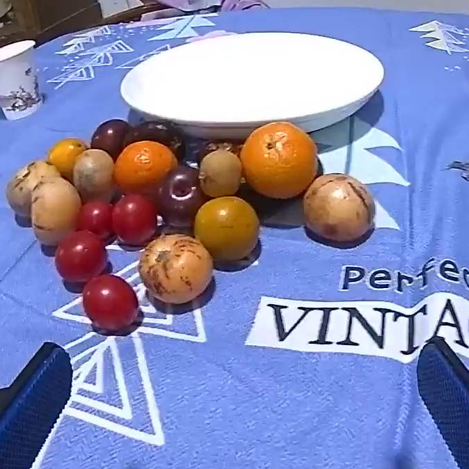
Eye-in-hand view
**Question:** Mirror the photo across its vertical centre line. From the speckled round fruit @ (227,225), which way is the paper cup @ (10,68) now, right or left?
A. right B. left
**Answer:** A

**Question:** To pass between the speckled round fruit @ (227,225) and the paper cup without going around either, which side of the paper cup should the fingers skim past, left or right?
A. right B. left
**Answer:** A

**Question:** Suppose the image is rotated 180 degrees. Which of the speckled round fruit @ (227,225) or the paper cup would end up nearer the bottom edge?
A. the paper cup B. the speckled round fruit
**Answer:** A

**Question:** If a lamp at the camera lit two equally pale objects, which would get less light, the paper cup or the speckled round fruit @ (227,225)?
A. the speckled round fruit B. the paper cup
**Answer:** B

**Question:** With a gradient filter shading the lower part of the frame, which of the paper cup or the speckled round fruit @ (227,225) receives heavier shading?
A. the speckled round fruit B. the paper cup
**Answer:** A

